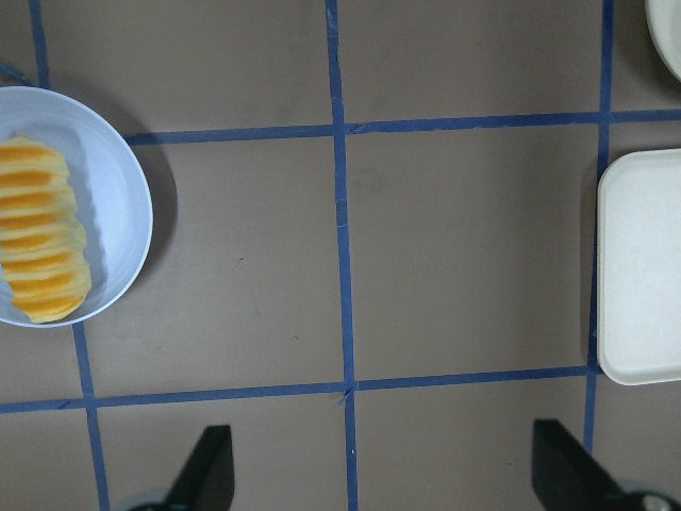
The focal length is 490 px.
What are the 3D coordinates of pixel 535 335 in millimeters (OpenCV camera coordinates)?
(184, 77, 472)

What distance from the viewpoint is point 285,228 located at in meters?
0.44

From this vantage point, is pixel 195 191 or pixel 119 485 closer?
pixel 195 191

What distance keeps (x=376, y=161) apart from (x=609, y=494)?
35.5cm

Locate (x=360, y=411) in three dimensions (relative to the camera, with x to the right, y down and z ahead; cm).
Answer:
(1.7, 15.1, 47.8)

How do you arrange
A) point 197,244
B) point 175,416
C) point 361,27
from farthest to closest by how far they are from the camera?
point 175,416 → point 197,244 → point 361,27

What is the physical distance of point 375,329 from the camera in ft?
1.52

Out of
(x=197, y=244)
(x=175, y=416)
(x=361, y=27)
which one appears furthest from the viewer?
(x=175, y=416)

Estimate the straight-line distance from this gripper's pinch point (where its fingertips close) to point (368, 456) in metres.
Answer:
0.36

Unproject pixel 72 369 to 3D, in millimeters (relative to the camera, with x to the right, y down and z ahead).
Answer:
(-251, 106, 459)

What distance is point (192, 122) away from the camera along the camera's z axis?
42.4cm

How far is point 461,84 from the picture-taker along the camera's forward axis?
1.403ft

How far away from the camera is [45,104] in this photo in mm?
400

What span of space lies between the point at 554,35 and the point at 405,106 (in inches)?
5.55

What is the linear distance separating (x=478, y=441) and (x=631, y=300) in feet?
0.65

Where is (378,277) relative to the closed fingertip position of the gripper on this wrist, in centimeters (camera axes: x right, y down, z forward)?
(2.1, -3.8, 29.5)

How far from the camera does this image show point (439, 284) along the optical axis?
459 mm

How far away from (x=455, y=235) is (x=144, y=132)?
0.29 metres

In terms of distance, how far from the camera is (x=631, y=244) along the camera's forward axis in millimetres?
456

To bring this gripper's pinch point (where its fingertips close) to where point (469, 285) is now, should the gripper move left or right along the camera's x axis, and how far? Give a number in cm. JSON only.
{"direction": "right", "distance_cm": 10.6}

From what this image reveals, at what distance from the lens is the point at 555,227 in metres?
0.45

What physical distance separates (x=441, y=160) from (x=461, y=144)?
0.02 m

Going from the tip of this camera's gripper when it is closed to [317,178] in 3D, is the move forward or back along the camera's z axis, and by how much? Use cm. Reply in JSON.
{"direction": "forward", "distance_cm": 27.7}

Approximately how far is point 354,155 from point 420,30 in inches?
4.65

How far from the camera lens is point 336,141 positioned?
1.416ft

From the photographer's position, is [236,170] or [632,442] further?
[632,442]
